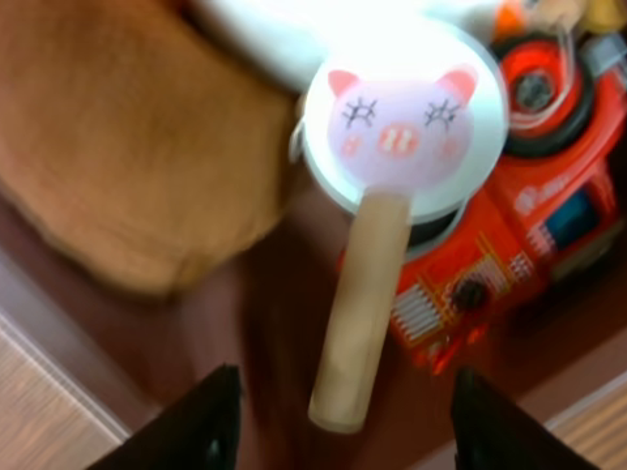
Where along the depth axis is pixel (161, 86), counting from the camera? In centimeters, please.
about 10.7 cm
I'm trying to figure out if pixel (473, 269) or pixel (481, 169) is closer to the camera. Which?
pixel (481, 169)
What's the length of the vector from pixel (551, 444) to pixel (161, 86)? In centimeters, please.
about 10.9 cm
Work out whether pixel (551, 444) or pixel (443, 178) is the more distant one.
pixel (443, 178)
